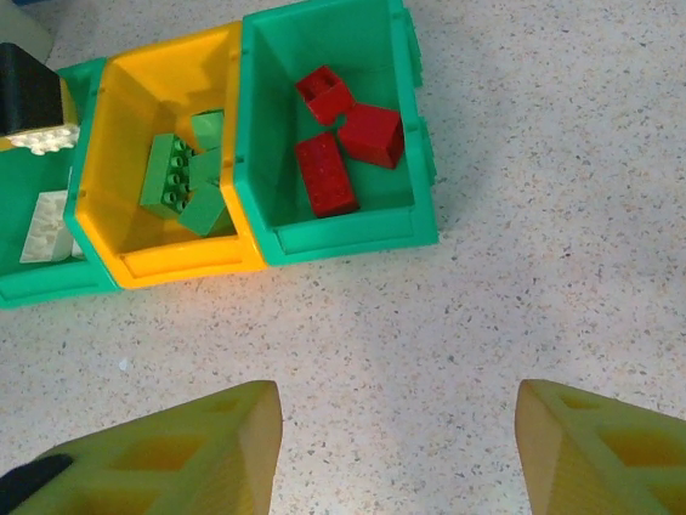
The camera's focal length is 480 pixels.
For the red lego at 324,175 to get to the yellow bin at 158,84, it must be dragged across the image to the left.
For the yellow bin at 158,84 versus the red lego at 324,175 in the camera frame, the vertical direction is up.
